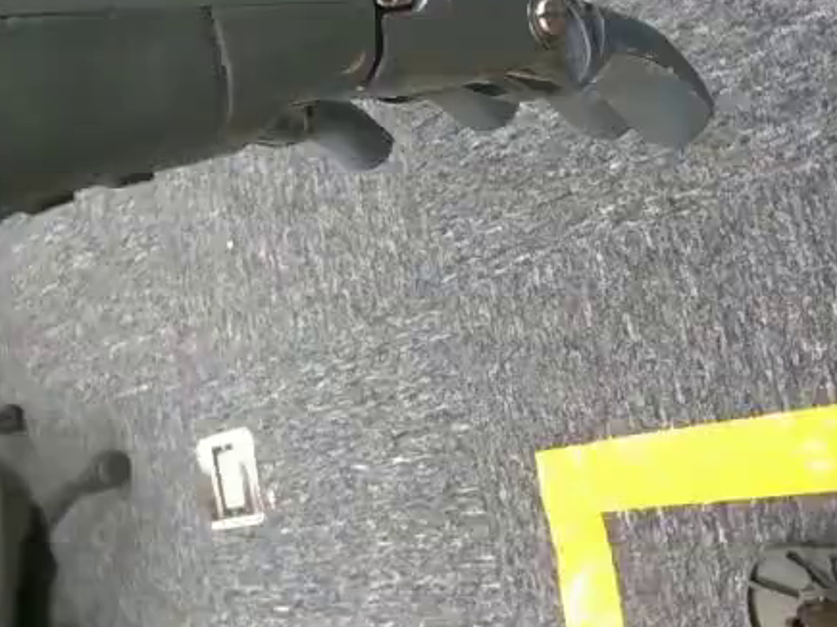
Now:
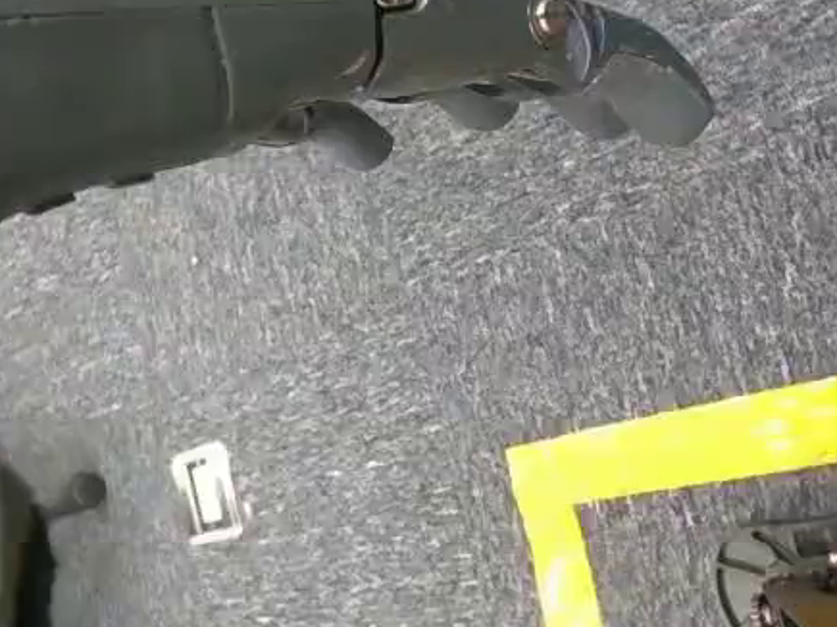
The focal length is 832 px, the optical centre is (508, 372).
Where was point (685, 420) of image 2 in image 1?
[723, 433]
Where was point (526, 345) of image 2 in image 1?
[562, 348]
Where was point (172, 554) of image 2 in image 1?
[193, 538]
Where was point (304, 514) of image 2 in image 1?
[328, 506]
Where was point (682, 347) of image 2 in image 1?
[723, 358]
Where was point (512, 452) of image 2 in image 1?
[542, 456]
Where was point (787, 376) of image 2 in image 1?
[832, 394]
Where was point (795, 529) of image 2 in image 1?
[833, 553]
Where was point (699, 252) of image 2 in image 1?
[746, 263]
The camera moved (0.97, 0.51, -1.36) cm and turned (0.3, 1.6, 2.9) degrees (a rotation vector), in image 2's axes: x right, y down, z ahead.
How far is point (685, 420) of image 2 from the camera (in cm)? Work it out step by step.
Same point in image 1: (723, 433)
Lens distortion: small
Corrected for the turn = (723, 433) rotated by (-0.3, -1.6, -2.9) degrees = (701, 427)
Shift in x = 701 - 685 = 16 px
Pixels from centre = 701 - 508 = 193 px
Depth = (focal length * move right - pixels from centre * move ahead) / shift = (832 * 0.97 - 193 * (-1.36)) / 16 = (807.04 - (-262.48)) / 16 = 1069.52 / 16 = 66.8 cm
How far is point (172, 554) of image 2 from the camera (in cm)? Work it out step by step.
Same point in image 1: (193, 538)
Lens distortion: small
Corrected for the turn = (193, 538) rotated by (-0.3, -1.6, -2.9) degrees = (175, 561)
Shift in y = 561 - 554 = 7 px, too small to triangulate
Depth by eye ≈ 108.2 cm
